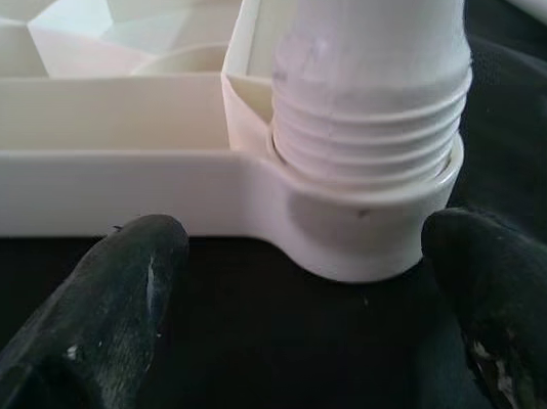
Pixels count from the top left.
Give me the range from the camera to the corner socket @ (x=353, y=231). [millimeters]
Somewhere near 104 mm.

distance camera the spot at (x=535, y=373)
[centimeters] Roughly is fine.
The spot at (x=535, y=373) sits about 6 cm away.

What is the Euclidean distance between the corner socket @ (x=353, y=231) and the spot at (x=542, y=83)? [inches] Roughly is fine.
Looks like 6 in.

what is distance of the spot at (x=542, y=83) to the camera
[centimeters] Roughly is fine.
18 cm from the camera.

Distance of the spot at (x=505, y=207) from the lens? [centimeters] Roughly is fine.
14 cm from the camera.

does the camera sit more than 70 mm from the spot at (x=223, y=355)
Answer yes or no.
yes

